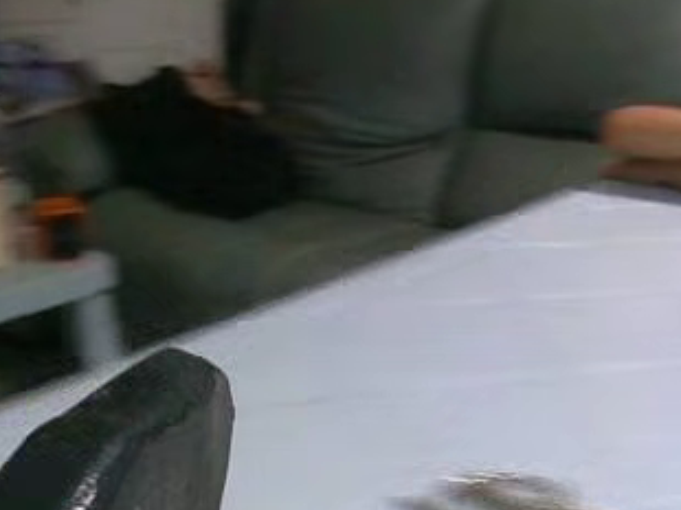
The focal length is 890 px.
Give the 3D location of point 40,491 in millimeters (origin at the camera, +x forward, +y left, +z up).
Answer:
(69, 23, -18)

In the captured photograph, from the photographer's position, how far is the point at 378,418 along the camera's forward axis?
0.390 meters

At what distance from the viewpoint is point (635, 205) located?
0.815m

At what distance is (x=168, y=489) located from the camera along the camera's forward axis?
0.081 meters

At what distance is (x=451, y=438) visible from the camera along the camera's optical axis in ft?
1.219

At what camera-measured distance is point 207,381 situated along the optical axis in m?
0.098

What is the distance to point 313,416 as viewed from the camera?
393 millimetres

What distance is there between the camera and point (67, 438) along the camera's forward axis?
0.076 metres

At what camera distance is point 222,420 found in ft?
0.332

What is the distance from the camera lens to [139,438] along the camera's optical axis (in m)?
0.077
